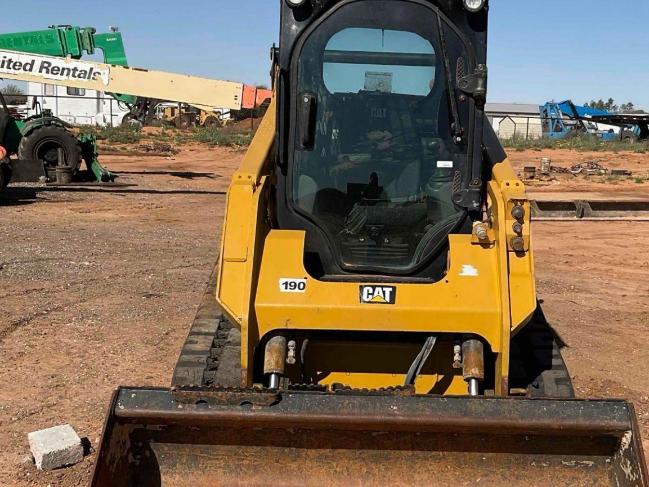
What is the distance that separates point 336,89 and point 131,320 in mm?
3740

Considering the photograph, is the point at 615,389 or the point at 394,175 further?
the point at 615,389

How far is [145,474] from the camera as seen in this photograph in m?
4.08

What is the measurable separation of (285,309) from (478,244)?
3.90 feet

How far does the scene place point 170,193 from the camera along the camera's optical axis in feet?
64.5

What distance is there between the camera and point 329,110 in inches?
206

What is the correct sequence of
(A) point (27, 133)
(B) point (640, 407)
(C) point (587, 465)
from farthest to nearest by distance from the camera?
1. (A) point (27, 133)
2. (B) point (640, 407)
3. (C) point (587, 465)

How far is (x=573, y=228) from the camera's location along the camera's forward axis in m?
15.7

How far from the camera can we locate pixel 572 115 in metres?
48.6

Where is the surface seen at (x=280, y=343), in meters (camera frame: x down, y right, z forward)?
(0.53, -0.23, 4.66)

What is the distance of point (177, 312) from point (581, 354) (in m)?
3.74

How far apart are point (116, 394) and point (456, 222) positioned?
2.22m

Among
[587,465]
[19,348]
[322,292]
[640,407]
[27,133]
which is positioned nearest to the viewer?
[587,465]

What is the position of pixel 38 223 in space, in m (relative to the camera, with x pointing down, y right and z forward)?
(-0.31, -4.53, 14.34)

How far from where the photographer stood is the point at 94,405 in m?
5.86

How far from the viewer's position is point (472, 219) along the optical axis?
205 inches

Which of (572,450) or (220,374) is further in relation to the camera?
(220,374)

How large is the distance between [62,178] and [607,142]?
30841 millimetres

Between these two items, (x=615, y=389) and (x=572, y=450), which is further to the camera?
(x=615, y=389)

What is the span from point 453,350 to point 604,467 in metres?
1.10

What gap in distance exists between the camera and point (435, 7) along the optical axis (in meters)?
5.02

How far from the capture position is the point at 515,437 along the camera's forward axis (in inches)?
156

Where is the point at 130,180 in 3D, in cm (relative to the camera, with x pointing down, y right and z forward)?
(-155, -480, 2235)
